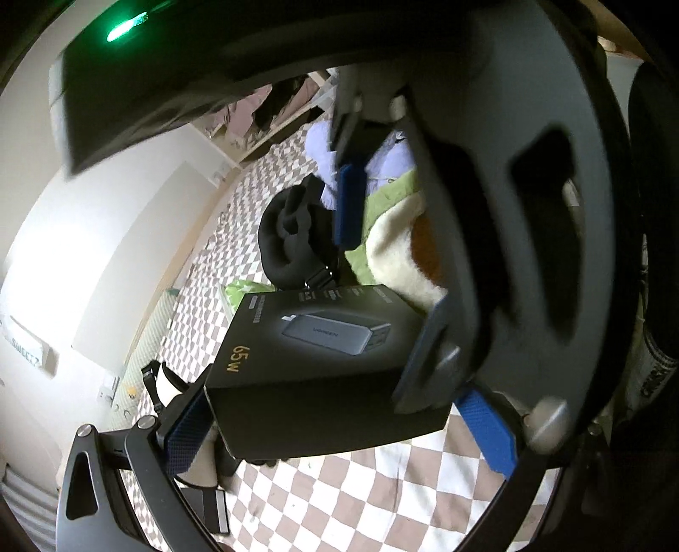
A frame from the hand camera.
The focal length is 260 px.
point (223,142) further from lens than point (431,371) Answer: yes
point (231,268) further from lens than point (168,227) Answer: no
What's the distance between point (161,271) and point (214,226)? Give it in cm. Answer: Around 35.9 centimetres.
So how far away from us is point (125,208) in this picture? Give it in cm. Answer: I'd estimate 92.4 centimetres.
